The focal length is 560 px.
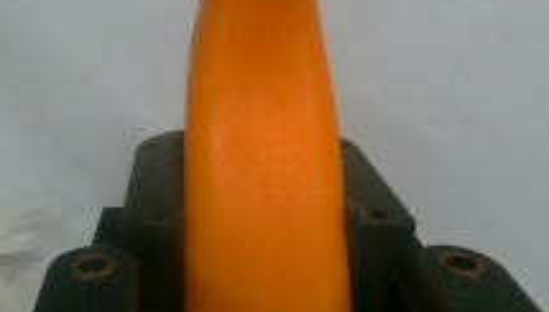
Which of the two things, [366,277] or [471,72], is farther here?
[471,72]

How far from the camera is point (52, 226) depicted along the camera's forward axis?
19.4 cm

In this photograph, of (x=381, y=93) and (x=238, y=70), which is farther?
(x=381, y=93)

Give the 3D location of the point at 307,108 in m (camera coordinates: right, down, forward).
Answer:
(0.005, -0.007, 0.085)

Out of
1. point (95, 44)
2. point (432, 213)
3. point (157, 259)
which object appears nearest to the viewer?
point (157, 259)

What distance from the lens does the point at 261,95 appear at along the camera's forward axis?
0.085 m

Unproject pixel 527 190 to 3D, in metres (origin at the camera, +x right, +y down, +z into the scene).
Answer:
(0.087, 0.012, 0.209)

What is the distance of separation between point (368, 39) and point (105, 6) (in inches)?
4.44

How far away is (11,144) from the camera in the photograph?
0.207 m

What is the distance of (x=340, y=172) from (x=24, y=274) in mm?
147

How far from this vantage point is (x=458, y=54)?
231 mm

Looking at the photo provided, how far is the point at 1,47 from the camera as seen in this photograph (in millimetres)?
225

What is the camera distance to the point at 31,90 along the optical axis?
0.216 metres

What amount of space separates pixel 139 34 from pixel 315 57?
15.8 cm

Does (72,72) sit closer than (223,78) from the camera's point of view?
No

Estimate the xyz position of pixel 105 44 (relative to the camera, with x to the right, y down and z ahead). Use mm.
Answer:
(-71, -47, 227)

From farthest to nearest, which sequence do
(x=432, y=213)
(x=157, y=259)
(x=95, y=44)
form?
(x=95, y=44) > (x=432, y=213) > (x=157, y=259)

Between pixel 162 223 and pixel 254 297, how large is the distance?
1.6cm

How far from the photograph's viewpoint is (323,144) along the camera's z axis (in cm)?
8.4

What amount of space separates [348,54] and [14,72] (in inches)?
5.45

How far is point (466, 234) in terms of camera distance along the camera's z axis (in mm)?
202

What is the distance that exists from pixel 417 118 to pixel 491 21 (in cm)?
5.6

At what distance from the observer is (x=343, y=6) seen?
238mm
